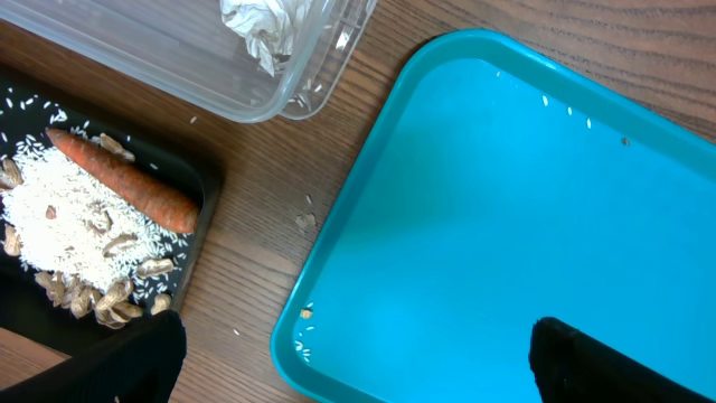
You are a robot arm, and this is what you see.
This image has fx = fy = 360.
The axial distance from the jaws to the carrot seen at [154, 199] is 155 mm.
The left/right displacement of the carrot seen at [154, 199] relative to the tool tip is 142 mm left.
The distance from the camera to the black tray seen at [46, 324] is 306 mm.
